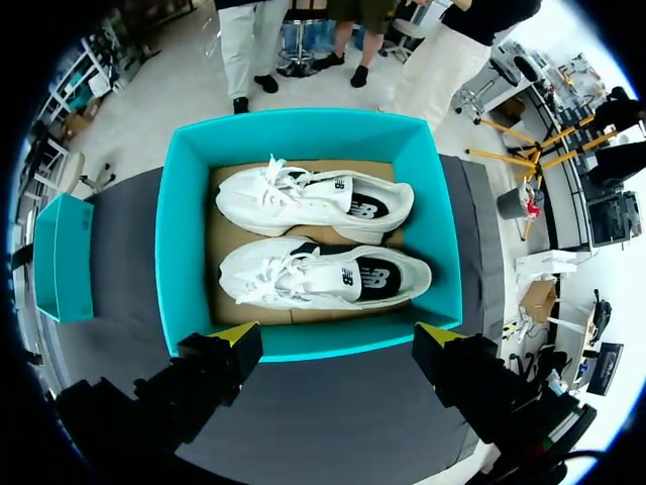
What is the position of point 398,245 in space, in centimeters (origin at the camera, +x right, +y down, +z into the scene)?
(10.6, -0.7, 37.2)

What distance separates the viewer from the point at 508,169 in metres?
1.52

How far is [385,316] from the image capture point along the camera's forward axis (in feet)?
1.07

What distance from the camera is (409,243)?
35.6cm

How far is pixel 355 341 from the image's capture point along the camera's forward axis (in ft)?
0.75

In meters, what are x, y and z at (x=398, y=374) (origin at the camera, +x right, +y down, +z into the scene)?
(0.116, 0.246, 0.353)

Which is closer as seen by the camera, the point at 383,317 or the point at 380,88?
the point at 383,317

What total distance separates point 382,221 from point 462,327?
0.32m

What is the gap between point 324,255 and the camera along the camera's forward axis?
0.26 metres

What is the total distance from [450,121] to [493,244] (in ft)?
5.30

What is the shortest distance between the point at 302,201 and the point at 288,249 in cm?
6.7

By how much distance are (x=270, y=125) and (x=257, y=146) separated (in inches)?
2.19

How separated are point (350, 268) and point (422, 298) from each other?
0.15 m

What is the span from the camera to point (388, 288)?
0.30m

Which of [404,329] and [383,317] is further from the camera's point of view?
[383,317]

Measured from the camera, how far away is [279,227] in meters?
0.30

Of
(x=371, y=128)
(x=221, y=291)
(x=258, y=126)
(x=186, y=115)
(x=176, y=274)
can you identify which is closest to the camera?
(x=176, y=274)

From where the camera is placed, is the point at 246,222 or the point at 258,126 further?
the point at 246,222

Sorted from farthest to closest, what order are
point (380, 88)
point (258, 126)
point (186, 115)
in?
point (380, 88), point (186, 115), point (258, 126)

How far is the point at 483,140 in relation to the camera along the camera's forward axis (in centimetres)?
150.1

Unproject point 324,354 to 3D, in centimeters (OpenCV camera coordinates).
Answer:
(-1.5, 10.9, 20.2)

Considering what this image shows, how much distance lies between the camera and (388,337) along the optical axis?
0.734 ft

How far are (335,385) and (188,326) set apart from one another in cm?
26.9
